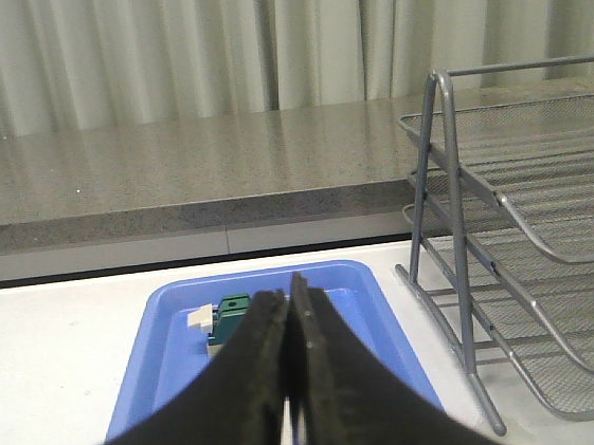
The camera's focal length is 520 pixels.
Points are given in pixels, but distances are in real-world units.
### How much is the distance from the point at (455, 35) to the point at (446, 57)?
53mm

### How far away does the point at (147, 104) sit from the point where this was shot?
1179mm

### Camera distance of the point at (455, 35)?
1207mm

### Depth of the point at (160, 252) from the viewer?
729mm

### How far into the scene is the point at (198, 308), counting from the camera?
620mm

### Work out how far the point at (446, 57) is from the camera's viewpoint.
1232mm

